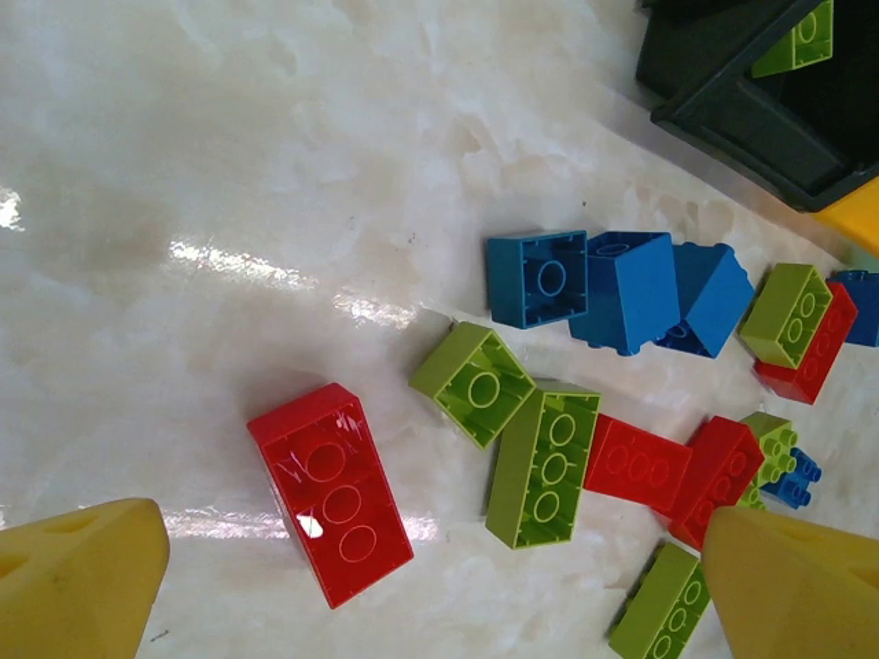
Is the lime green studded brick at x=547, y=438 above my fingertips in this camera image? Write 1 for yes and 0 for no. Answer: 1
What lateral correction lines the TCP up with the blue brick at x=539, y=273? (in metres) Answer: 0.037 right
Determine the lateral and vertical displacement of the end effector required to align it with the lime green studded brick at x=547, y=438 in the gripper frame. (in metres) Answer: 0.044 right, then 0.057 down
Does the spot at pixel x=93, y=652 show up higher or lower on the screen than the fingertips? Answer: lower
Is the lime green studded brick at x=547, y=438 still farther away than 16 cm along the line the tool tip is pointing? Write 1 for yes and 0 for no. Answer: 0
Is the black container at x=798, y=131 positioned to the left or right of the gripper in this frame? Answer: right
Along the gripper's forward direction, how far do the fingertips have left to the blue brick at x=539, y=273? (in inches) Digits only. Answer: 4.5
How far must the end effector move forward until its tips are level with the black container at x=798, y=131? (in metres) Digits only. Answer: 0.164
